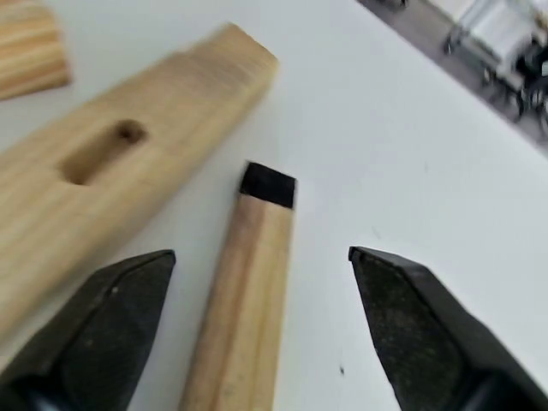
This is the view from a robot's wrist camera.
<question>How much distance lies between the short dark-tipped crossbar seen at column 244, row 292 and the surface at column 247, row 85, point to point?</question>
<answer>10.2 centimeters</answer>
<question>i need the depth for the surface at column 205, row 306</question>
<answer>10.0 centimeters</answer>
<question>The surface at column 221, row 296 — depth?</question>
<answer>9.1 centimeters</answer>
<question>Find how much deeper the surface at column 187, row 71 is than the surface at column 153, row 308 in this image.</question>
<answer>3.9 centimeters</answer>
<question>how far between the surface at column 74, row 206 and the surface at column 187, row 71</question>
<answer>8.0 centimeters</answer>
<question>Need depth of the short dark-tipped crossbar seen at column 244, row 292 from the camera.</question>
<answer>9.1 centimeters</answer>
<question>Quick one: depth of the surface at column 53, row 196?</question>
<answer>7.8 centimeters</answer>
